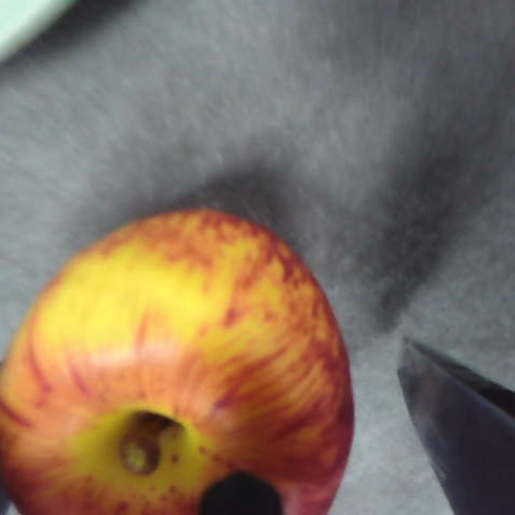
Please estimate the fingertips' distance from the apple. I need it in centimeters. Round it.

approx. 6 cm

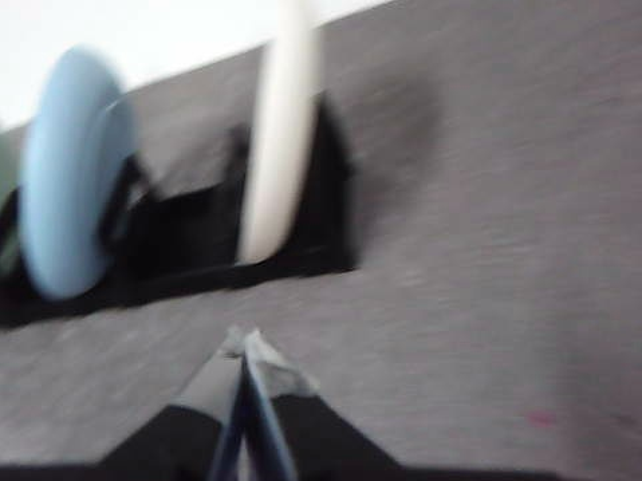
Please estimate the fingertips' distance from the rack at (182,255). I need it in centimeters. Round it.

approx. 38 cm

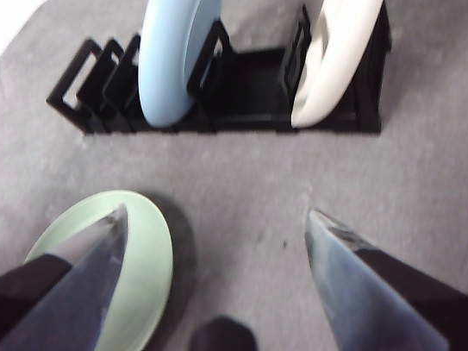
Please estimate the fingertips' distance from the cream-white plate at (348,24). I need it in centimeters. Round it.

approx. 17 cm

